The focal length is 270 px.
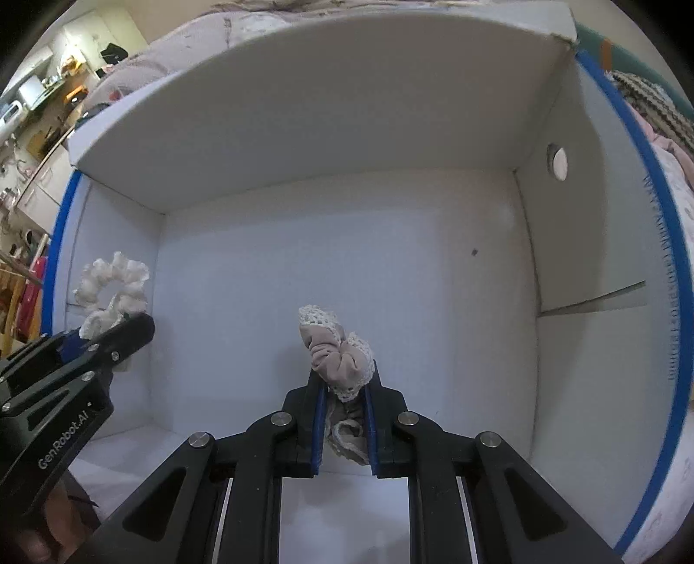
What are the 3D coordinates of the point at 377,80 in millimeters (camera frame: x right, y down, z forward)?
(16, -107, 96)

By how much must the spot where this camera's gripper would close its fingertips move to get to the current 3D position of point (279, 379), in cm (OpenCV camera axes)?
(-4.4, 1.6, 4.0)

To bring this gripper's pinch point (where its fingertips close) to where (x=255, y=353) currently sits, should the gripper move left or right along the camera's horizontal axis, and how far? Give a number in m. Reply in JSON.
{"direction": "left", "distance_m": 0.063}

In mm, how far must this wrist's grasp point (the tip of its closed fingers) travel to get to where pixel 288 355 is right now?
56

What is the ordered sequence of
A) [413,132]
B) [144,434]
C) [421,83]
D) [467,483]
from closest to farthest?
1. [467,483]
2. [421,83]
3. [413,132]
4. [144,434]

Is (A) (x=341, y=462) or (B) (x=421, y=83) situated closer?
(B) (x=421, y=83)

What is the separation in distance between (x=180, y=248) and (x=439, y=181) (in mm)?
223

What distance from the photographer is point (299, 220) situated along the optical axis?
0.183m

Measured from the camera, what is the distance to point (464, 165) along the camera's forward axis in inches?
6.20

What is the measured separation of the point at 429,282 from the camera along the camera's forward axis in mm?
158

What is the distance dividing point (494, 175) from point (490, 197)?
0.020 metres

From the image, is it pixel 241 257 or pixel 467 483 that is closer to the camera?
pixel 467 483

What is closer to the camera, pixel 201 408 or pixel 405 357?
pixel 405 357

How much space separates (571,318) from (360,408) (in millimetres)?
121

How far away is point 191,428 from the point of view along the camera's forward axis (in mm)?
178

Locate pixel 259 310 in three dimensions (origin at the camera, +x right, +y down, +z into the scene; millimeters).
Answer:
(-60, 6, 180)

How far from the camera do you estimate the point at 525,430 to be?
0.433ft

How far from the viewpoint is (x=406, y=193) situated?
16.9 centimetres

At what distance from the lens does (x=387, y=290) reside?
163mm

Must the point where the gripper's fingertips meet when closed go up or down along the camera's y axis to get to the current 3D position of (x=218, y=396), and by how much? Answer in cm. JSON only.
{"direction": "down", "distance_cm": 3.6}

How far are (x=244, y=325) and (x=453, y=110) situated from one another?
0.193 metres

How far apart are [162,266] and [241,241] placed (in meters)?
0.099

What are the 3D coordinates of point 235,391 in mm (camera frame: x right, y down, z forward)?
(-79, 66, 175)

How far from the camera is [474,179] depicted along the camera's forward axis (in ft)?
0.520

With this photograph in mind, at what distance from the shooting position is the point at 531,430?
0.429 feet

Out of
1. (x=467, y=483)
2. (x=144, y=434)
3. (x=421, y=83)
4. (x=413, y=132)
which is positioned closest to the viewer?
(x=467, y=483)

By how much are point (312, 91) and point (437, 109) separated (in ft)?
0.220
